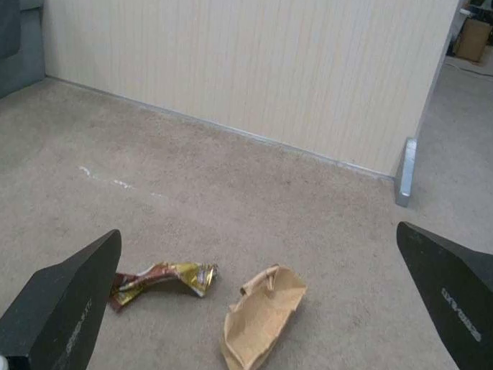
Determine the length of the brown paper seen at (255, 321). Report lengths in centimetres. 18.2 cm
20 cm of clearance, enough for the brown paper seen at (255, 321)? Yes
